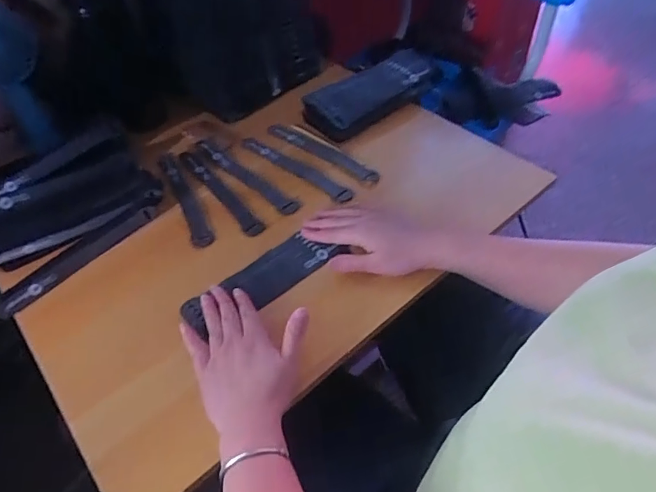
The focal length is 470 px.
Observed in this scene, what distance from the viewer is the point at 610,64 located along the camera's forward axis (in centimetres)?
108.8

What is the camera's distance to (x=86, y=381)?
46.1cm

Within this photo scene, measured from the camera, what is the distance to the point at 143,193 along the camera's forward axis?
0.591 meters

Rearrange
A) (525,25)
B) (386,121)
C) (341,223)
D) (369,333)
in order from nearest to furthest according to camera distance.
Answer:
(369,333)
(341,223)
(386,121)
(525,25)

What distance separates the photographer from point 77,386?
45.6 cm

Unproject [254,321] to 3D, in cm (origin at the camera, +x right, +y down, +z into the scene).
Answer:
(-7.3, 7.6, 46.9)

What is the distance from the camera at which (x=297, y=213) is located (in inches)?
23.52

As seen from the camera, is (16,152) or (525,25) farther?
(525,25)

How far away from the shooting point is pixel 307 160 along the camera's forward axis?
672 mm

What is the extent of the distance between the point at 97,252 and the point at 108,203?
0.207 feet

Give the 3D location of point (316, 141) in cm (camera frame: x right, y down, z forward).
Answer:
(-1.7, -15.8, 70.4)

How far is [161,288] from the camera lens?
21.60 inches

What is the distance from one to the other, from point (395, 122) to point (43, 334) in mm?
614

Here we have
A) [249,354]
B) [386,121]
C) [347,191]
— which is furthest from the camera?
[386,121]

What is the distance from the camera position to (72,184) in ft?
1.894

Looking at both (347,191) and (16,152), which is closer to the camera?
(347,191)

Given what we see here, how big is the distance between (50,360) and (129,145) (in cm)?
33.0

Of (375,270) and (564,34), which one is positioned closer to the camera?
(375,270)

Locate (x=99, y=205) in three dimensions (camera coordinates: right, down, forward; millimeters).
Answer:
(-281, -50, 574)

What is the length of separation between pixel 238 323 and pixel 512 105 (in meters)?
0.870

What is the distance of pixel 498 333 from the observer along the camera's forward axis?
56.9 centimetres

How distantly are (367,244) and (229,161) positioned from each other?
0.276 m

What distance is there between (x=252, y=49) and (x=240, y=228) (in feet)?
1.556
